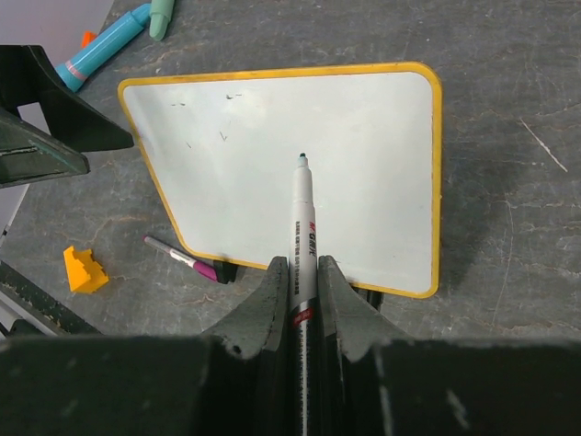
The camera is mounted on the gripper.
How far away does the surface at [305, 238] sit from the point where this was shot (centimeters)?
14.1 cm

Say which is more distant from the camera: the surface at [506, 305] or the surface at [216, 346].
the surface at [506, 305]

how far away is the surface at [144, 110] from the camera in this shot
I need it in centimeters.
38.2 cm

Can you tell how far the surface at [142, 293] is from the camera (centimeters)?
53.6 cm

